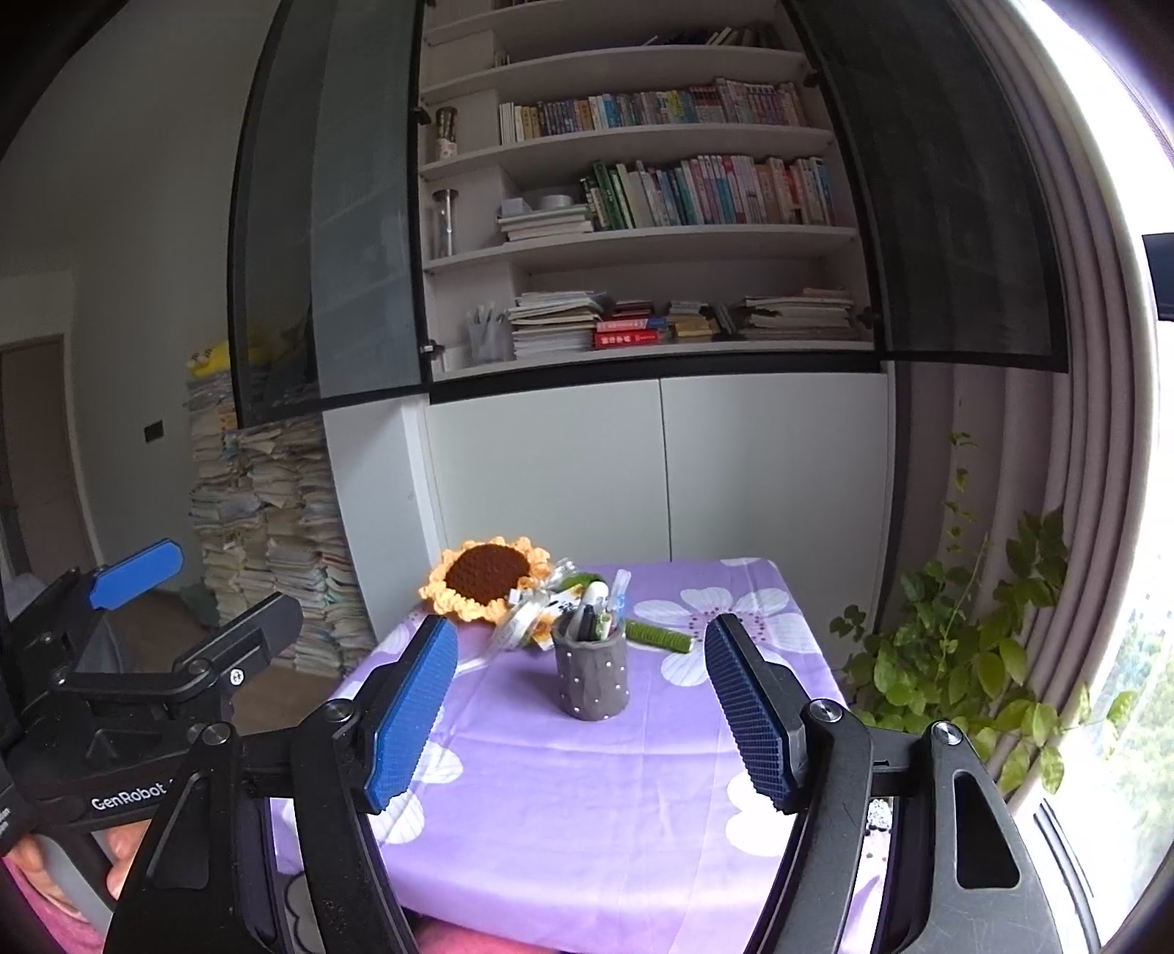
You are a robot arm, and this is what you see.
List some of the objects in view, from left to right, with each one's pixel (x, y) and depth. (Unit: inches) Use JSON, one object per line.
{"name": "yellow plush toy", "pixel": [216, 359], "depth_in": 41.6}
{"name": "paper stack", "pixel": [265, 513], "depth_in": 45.9}
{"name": "crochet sunflower", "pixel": [472, 582], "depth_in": 25.0}
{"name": "paper stack", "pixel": [542, 323], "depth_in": 36.8}
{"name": "paper stack", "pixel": [571, 219], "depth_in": 33.4}
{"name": "gray pen holder", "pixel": [593, 681], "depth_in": 16.0}
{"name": "red book", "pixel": [637, 337], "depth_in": 34.8}
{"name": "paper stack", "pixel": [814, 313], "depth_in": 35.4}

